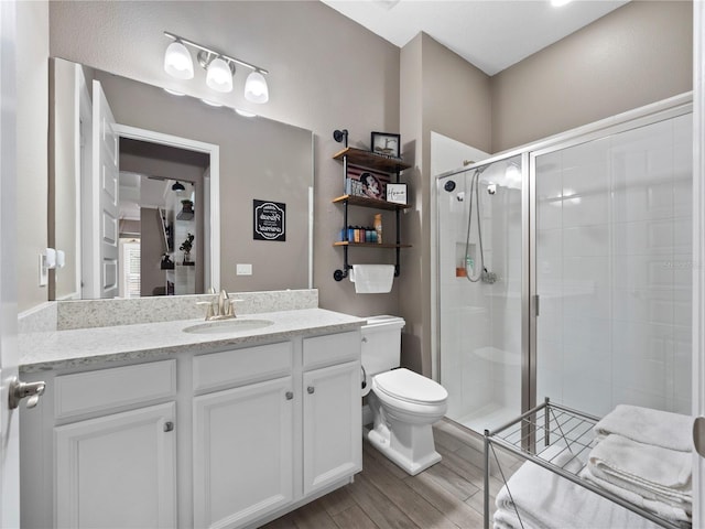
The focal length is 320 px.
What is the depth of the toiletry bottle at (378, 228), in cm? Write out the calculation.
Opposite edges: (377, 213), (378, 243)
Actual size ~ 21.4 cm
Size in pixels = sqrt((378 - 377)**2 + (243 - 213)**2) = 30 px
Depth = focal length * actual size / size in pixels = 320 * 21.4 / 30 = 228.3 cm
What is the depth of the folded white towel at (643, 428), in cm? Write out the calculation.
Opposite edges: (594, 426), (693, 443)
Actual size ~ 34.3 cm
Size in pixels = sqrt((693 - 594)**2 + (443 - 426)**2) = 100 px
Depth = focal length * actual size / size in pixels = 320 * 34.3 / 100 = 109.8 cm
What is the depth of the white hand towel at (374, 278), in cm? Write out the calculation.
Opposite edges: (349, 276), (394, 276)
Actual size ~ 31.2 cm
Size in pixels = 394 - 349 = 45 px
Depth = focal length * actual size / size in pixels = 320 * 31.2 / 45 = 221.9 cm
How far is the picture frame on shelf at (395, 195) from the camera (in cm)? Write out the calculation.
Opposite edges: (397, 183), (397, 204)
Actual size ~ 15.4 cm
Size in pixels = 204 - 183 = 21 px
Depth = focal length * actual size / size in pixels = 320 * 15.4 / 21 = 234.7 cm
